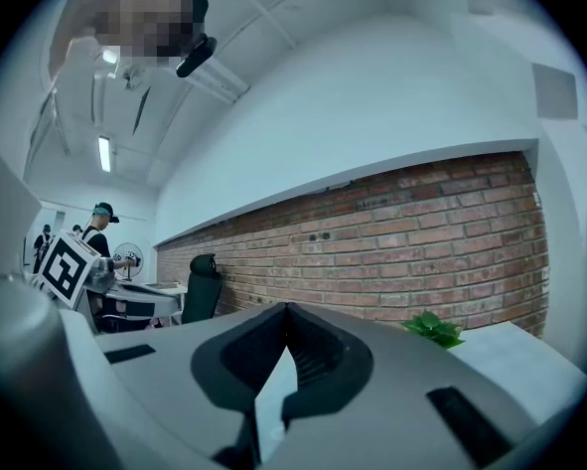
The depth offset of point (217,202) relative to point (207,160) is -10.4 in.
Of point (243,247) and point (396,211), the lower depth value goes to point (396,211).
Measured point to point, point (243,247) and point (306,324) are 39.1 in apart.
